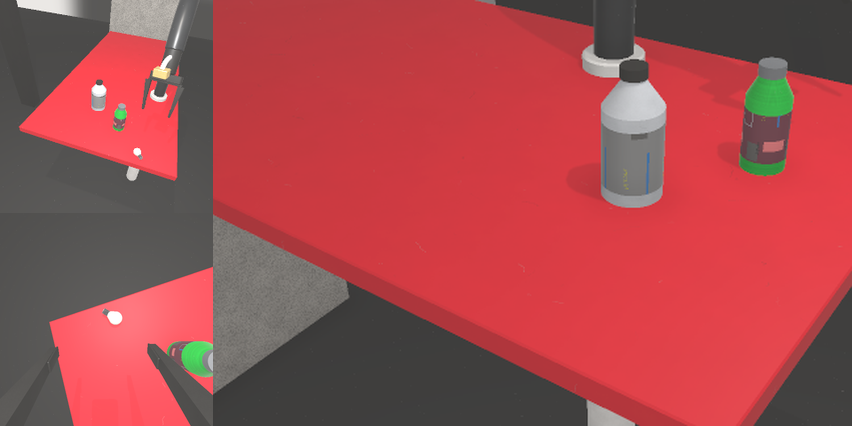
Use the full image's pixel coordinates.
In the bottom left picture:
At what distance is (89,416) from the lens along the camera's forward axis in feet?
0.978

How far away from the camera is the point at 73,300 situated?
130.9 cm

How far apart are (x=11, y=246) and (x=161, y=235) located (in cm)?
152.1

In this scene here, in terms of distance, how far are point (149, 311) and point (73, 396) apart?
0.822ft

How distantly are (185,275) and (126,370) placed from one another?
1224 millimetres

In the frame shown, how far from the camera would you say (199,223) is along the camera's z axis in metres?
1.291

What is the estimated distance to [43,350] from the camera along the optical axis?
126.6 centimetres

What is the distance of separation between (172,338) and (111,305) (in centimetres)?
14.9

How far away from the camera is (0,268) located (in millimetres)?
1451

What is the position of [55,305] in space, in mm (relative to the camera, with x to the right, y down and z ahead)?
(-478, -135, 1321)

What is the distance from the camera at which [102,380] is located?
12.07 inches

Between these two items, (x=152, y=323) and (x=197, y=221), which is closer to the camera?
(x=152, y=323)

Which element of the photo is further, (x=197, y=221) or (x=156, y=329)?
(x=197, y=221)

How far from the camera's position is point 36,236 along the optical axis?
146.2 centimetres

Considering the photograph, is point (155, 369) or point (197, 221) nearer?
point (155, 369)

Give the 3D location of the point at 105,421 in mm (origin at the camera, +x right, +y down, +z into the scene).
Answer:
(-3, 212, 294)

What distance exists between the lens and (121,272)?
130.0 cm
